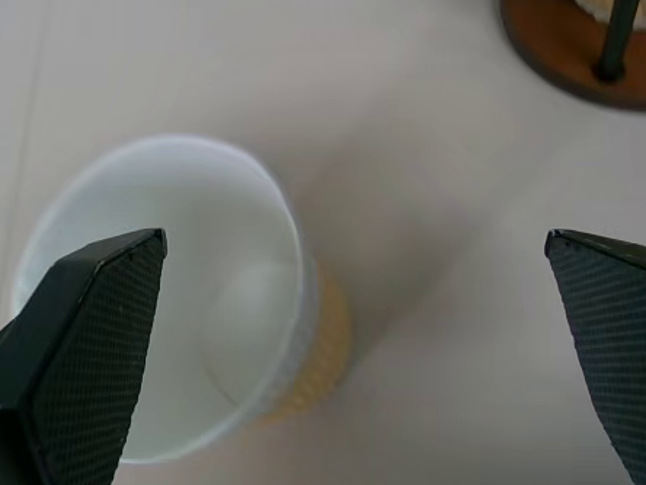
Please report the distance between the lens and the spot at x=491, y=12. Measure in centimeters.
The spot at x=491, y=12 is at a depth of 21.9 centimeters.
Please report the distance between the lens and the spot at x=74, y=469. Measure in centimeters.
The spot at x=74, y=469 is at a depth of 6.7 centimeters.
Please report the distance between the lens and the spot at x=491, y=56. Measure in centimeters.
The spot at x=491, y=56 is at a depth of 21.5 centimeters.
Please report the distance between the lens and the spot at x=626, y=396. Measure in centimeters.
The spot at x=626, y=396 is at a depth of 8.4 centimeters.
